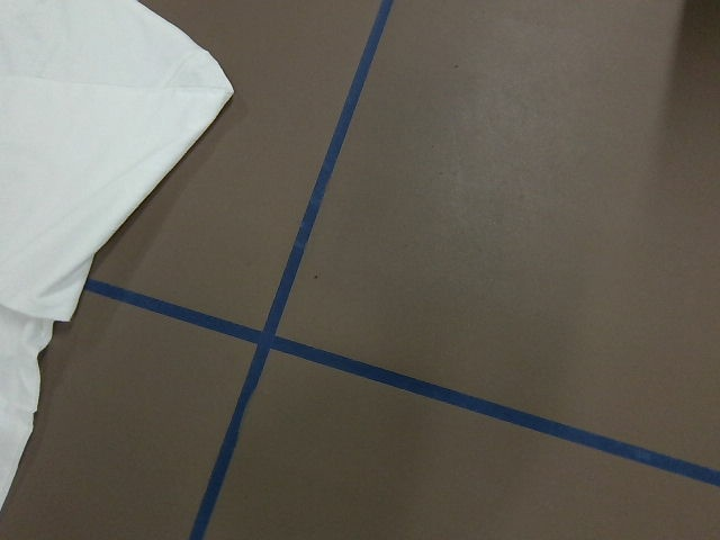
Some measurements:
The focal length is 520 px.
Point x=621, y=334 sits 0.38 meters from the camera.
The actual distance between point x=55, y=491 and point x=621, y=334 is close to 0.43 meters.
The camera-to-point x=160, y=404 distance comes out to 0.38 meters.
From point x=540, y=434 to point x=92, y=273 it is 0.36 meters.
